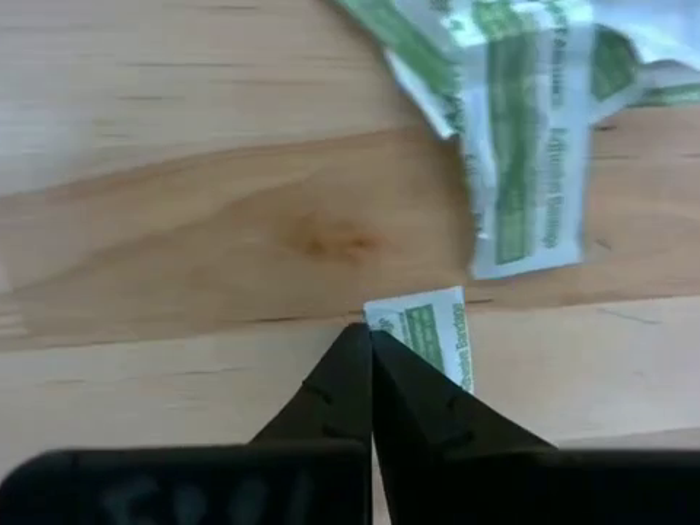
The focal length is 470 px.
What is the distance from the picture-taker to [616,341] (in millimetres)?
113

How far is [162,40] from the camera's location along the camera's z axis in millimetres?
77

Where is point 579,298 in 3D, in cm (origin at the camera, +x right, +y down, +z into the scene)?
(5.1, 0.8, 10.7)

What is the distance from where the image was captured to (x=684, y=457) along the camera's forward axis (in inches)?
1.43

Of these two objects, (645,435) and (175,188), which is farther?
(645,435)

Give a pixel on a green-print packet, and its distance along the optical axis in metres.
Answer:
(425, 334), 0.107 metres

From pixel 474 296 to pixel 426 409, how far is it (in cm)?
4.1

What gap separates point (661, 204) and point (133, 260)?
0.108m

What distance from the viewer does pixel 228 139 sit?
0.278 ft

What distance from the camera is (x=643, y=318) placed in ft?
0.363

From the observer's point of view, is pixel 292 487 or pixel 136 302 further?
pixel 136 302

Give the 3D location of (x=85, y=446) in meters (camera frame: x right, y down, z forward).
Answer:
(-0.067, 0.047, 0.116)

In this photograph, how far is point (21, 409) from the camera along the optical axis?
10.8cm

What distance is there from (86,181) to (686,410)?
15.2 centimetres

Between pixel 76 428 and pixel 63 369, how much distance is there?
0.018 metres

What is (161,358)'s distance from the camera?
105 millimetres

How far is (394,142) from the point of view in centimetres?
8.8

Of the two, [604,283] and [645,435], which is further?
[645,435]
